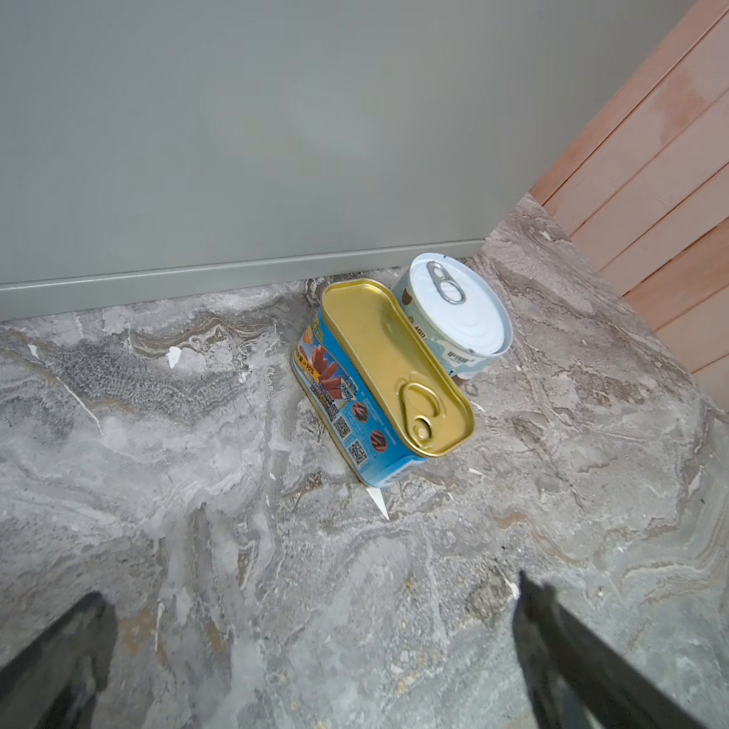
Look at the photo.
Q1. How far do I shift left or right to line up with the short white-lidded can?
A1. Best guess: 92 mm to the right.

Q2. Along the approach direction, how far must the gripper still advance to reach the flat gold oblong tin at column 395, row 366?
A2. Close to 132 mm.

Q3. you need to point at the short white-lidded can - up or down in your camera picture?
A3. Up from the camera's view.

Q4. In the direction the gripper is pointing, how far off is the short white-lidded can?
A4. The short white-lidded can is 175 mm ahead.

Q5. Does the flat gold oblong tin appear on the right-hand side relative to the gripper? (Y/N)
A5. Y.

